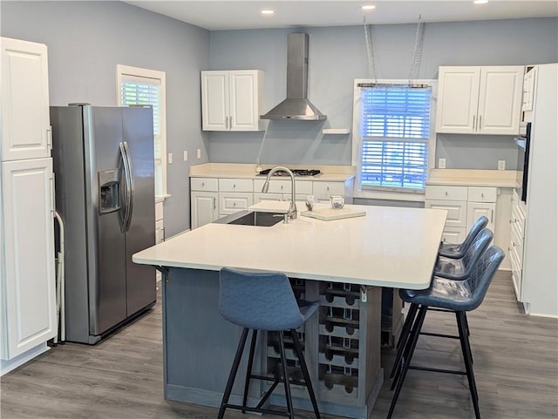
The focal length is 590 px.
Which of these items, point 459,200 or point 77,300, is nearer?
point 77,300

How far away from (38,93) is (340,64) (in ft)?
12.8

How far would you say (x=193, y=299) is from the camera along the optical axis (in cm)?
318

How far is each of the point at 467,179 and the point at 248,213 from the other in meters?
3.10

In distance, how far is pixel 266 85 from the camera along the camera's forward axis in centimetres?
703

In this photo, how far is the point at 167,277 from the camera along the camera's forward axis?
10.4 ft

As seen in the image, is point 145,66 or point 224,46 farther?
point 224,46

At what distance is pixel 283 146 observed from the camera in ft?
23.3

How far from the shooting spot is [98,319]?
4094 mm

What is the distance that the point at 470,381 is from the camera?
306cm

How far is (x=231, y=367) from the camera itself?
10.3 feet

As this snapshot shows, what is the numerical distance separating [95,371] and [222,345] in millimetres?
1042

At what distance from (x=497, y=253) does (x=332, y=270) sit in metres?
0.87

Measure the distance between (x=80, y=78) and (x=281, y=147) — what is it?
116 inches

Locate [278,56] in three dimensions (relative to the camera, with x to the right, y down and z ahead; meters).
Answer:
(-0.01, -1.79, 6.94)

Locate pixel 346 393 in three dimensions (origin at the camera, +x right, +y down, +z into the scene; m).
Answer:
(0.35, 0.96, 3.10)

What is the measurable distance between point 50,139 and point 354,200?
3939 millimetres

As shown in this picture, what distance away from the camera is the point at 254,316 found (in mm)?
2664

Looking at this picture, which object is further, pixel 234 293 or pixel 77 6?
pixel 77 6

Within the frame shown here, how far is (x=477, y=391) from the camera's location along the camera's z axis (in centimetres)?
347

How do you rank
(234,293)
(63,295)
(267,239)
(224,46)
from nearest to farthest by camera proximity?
(234,293), (267,239), (63,295), (224,46)

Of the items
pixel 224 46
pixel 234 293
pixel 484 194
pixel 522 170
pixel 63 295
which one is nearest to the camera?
pixel 234 293

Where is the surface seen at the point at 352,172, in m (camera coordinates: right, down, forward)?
(0.85, -0.42, 6.85)
